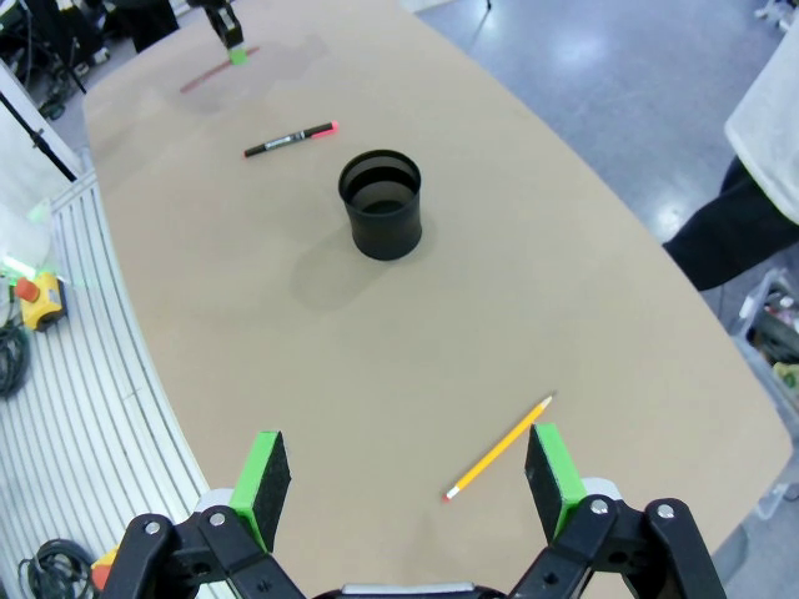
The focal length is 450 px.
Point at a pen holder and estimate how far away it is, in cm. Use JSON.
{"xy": [381, 180], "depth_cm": 49.1}
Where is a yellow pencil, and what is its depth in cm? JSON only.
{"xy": [517, 431], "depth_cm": 43.9}
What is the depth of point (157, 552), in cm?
7.7
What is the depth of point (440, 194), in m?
0.545
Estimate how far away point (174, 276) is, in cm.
52.6
